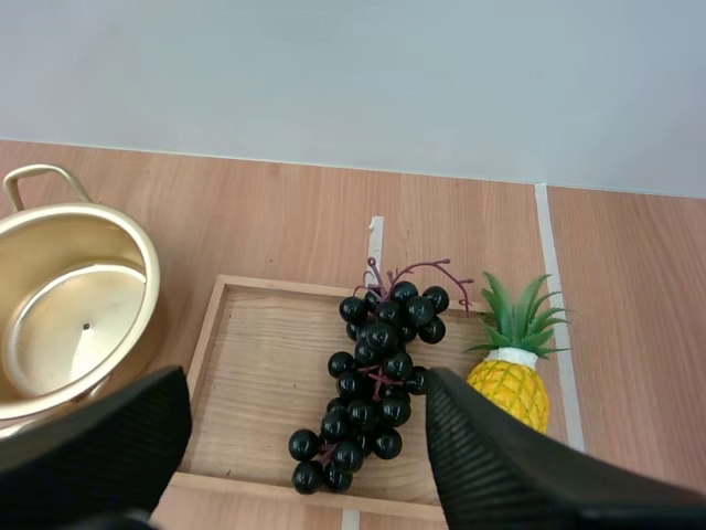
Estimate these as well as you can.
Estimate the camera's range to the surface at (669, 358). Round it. 14 in
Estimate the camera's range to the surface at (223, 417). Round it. 13 in
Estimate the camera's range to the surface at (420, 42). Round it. 13 in
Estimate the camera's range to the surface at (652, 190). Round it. 17 in
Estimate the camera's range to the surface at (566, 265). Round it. 16 in
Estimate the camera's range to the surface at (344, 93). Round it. 14 in
